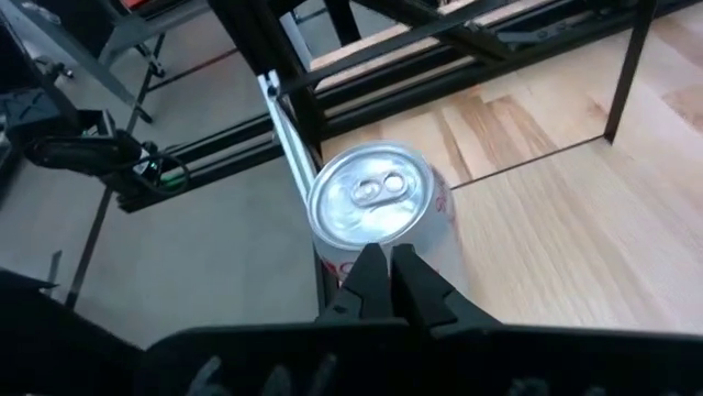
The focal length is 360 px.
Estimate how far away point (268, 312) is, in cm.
131.7
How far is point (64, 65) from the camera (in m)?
3.07
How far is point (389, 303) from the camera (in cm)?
6.8
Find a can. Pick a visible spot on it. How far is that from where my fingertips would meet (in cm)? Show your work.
Where the fingertips would meet: pixel (390, 260), depth ≈ 10.9 cm
Can: pixel (379, 197), depth ≈ 13.9 cm
Ahead = object depth − fingertip depth = 13.9 − 10.9 = 3.0 cm
Right of the fingertips ≈ -0.1 cm
Down from the fingertips ≈ -1.9 cm
Straight-line distance = √(ahead² + right² + down²) = √(3.0² + (-0.1)² + (-1.9)²) = 3.6 cm
